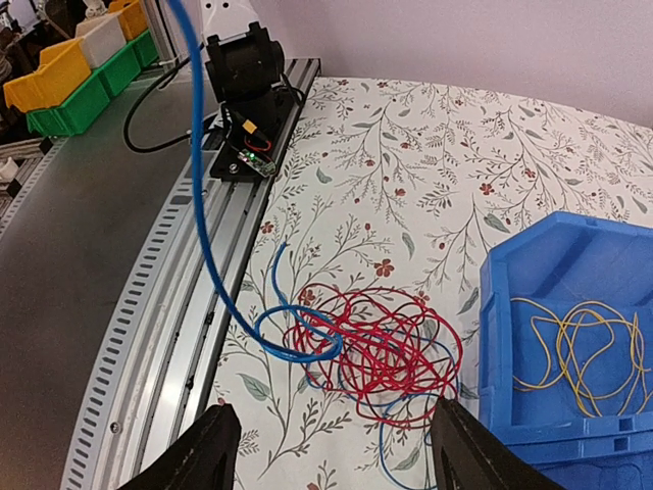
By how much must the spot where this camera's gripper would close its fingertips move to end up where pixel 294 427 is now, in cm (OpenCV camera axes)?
(-2.8, 9.4, 15.6)

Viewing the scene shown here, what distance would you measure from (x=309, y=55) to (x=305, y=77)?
7.1 centimetres

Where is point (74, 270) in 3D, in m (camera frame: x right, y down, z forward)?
(-0.311, 0.033, 0.350)

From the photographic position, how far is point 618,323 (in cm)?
25.6

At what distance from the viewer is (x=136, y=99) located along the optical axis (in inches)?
22.43

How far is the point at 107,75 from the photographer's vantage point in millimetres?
542

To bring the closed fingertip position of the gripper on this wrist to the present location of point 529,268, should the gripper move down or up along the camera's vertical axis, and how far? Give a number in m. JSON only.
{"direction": "up", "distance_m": 0.031}

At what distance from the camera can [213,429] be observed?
7.9 cm

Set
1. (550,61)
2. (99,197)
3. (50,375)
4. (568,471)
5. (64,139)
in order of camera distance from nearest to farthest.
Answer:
(568,471) → (50,375) → (99,197) → (550,61) → (64,139)

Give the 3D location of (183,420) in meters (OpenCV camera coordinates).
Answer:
(-0.125, 0.153, 0.256)

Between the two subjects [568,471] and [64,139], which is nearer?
[568,471]

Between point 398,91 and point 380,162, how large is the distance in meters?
0.171

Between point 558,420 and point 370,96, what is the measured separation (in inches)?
18.67

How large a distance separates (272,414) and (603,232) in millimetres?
292

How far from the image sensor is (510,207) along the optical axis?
1.165ft

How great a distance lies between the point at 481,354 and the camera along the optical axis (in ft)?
0.790

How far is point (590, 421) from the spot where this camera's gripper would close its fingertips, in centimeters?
14.7

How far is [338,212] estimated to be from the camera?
0.367m

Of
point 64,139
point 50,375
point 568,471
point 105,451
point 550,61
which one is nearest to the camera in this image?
point 568,471

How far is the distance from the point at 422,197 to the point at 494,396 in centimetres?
23.1

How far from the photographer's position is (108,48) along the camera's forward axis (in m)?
0.521

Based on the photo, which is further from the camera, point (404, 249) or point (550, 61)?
point (550, 61)

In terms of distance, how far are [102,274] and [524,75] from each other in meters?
0.720

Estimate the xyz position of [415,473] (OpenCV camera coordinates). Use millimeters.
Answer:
(67, 176, 221)

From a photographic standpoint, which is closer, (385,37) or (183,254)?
(183,254)

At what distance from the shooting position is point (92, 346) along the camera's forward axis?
29.3 cm

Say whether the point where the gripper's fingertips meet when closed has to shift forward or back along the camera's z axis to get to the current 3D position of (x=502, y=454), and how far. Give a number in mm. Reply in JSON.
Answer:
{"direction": "back", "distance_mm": 33}
